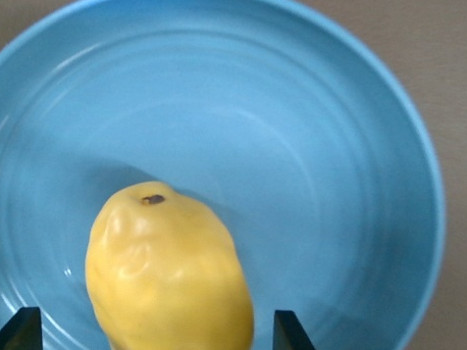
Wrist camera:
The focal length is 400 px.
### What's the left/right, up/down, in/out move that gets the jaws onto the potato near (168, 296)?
right 0.2 inches; up 1.0 inches; back 1.5 inches

